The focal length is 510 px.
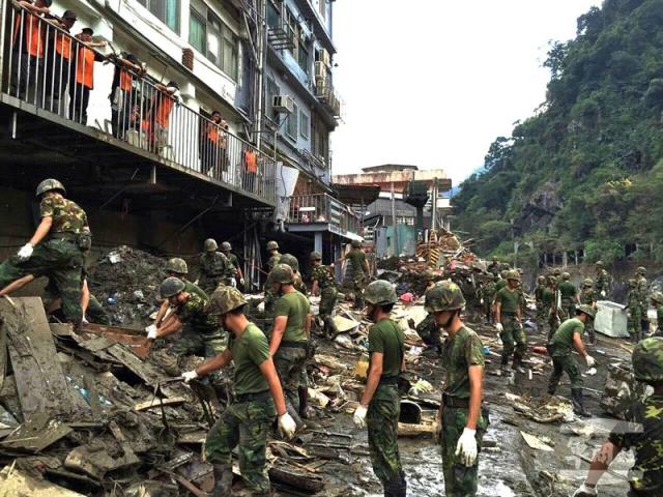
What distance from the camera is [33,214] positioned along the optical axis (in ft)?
30.3

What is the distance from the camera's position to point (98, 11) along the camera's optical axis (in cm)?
978

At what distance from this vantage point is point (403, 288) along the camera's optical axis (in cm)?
1992

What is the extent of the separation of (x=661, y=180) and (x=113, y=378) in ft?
118

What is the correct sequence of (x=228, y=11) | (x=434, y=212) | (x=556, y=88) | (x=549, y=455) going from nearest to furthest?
1. (x=549, y=455)
2. (x=228, y=11)
3. (x=434, y=212)
4. (x=556, y=88)

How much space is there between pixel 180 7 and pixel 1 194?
21.5 feet

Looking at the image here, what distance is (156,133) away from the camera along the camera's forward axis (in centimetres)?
899

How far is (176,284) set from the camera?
515cm

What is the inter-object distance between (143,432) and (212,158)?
26.0ft

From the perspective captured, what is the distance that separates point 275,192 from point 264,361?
1127 centimetres

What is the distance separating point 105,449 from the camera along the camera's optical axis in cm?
422

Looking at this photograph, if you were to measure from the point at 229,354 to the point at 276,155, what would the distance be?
1323cm

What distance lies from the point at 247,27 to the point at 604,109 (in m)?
43.5

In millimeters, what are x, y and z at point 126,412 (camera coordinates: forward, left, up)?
(4746, 1893, -1519)

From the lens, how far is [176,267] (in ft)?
19.5

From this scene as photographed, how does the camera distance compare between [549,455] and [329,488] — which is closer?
[329,488]

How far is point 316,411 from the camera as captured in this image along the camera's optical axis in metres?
6.87

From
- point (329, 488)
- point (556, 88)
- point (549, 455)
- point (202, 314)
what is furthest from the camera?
point (556, 88)

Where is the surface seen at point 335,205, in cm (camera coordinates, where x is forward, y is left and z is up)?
(1814, -13, 152)

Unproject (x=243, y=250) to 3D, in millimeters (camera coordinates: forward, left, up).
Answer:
(15492, 2644, -47)

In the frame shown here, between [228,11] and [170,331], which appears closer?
[170,331]

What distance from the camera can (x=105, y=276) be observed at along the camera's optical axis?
9.45 m

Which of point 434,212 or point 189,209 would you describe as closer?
point 189,209
